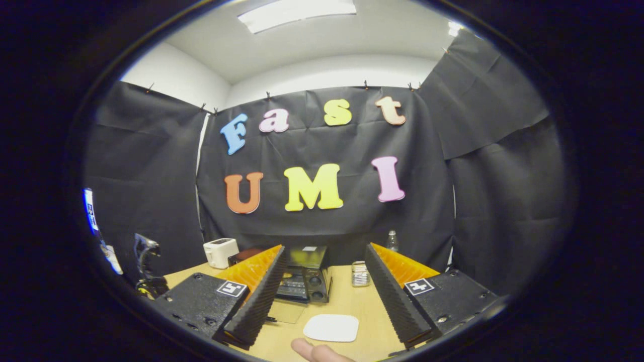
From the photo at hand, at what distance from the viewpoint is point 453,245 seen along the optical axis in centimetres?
71.9

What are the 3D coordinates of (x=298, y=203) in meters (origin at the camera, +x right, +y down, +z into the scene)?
(-0.154, 0.130, 0.976)

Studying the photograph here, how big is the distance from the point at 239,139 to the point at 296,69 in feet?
5.14

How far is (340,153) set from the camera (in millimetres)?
1003

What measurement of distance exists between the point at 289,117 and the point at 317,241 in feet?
3.29

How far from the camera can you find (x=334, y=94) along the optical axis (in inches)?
42.72

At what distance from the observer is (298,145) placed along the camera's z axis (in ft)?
3.43

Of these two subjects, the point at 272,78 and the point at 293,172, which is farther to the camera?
the point at 272,78

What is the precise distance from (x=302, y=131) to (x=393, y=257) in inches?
42.71

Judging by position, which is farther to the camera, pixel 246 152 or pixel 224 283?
pixel 246 152

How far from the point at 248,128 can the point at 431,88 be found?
147.7cm

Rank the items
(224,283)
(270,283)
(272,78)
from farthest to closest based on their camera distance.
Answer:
(272,78), (270,283), (224,283)

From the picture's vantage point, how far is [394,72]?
142.9 centimetres

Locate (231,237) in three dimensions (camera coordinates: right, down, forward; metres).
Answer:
(-0.652, 0.427, 0.958)

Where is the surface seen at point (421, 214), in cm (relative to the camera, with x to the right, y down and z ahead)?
(60.6, 20.7, 84.2)

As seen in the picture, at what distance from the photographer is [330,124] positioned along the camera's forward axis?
3.404 ft

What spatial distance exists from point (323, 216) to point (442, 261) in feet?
2.97

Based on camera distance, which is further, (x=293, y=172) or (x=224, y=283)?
(x=293, y=172)

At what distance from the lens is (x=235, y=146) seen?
3.608 feet

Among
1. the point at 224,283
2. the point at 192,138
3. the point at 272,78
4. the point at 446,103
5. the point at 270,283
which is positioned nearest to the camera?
the point at 224,283

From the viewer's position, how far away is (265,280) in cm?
8.7

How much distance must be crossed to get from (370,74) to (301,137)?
1.43m

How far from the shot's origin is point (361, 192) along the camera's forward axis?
927 mm
